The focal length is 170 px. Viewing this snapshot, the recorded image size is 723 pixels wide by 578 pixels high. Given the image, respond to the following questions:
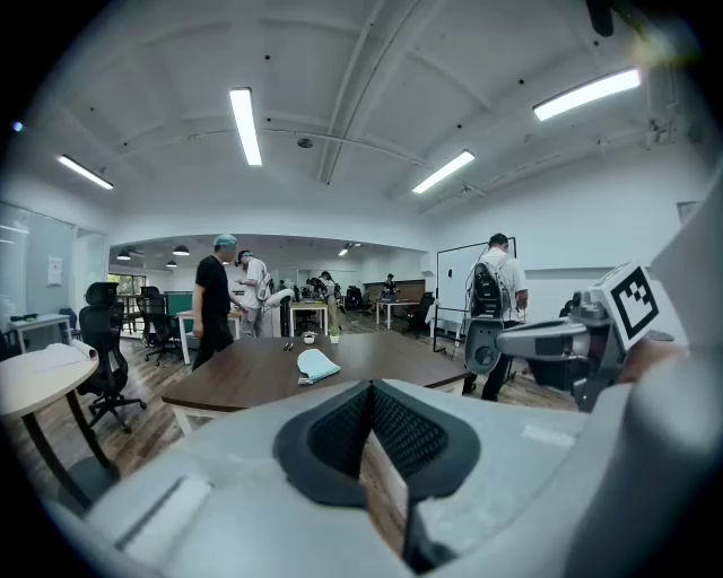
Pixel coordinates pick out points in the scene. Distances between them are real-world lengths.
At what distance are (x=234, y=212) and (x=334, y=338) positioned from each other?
3.392 meters

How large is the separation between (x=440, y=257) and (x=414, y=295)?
237.3 centimetres

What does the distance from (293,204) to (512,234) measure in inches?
157.51

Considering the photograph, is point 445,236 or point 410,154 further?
point 445,236

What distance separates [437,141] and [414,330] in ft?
12.579

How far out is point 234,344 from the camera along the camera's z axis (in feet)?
2.890

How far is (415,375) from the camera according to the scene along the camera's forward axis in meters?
0.637

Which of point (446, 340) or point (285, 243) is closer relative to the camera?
point (446, 340)

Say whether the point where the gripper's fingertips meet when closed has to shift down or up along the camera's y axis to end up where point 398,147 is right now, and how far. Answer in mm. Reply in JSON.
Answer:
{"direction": "up", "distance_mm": 2345}

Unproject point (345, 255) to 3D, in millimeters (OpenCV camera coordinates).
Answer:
(-770, -1355, 5795)

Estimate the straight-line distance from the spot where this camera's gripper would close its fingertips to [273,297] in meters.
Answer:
2.332

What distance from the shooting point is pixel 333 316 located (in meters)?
4.046

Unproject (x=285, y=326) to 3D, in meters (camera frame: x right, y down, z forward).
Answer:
(-1.580, 0.623, 3.065)

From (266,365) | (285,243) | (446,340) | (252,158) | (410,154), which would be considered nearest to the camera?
(266,365)

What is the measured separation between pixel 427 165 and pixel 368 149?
0.987 meters

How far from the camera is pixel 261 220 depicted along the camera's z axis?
2.813 meters

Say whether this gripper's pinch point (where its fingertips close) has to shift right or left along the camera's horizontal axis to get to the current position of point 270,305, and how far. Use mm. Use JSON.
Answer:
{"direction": "left", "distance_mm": 1302}

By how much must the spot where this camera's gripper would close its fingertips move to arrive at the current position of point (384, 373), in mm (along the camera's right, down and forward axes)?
(64, 273, 557)

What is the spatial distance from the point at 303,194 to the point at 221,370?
3.495 metres

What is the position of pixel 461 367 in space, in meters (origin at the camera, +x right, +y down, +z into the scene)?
(0.421, 0.327, 0.673)

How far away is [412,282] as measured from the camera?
15.680 ft

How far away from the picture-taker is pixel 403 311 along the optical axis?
200.40 inches

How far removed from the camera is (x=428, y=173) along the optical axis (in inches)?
101.82

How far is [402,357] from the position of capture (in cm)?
83.4

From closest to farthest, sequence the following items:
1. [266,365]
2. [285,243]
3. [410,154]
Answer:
[266,365] → [410,154] → [285,243]

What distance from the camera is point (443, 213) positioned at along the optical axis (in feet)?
11.842

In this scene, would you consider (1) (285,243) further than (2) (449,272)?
Yes
